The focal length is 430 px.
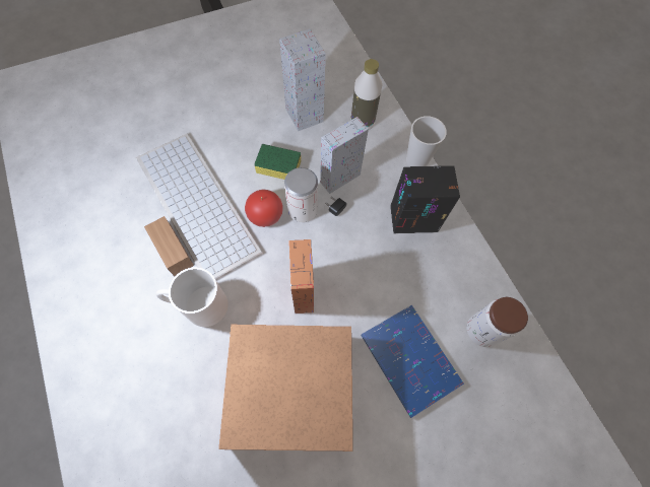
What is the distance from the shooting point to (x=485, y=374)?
828 millimetres

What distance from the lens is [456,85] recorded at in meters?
2.288

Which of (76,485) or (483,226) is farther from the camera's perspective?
(483,226)

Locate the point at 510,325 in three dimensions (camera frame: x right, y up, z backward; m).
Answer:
(0.314, -0.139, -0.734)

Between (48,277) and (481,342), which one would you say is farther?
(48,277)

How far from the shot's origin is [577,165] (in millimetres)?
2105

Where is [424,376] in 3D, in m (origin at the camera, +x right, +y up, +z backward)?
(0.186, -0.251, -0.813)

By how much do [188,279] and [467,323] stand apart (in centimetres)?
55.0

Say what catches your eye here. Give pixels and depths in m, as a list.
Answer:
- can [302, 194]: 0.836 m
- box [288, 389]: 0.721 m
- book [411, 360]: 0.825 m
- cup [426, 134]: 0.974 m

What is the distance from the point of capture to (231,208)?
94.1cm

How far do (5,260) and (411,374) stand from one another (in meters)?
1.848

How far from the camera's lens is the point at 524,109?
2.237 meters

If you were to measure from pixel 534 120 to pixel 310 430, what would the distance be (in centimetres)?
208.6

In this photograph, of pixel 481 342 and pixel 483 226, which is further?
pixel 483 226

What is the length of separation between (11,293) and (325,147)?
1.649 m

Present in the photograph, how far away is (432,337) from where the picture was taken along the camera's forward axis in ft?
2.767

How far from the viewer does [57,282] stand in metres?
0.880

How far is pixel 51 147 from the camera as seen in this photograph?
1.008 meters
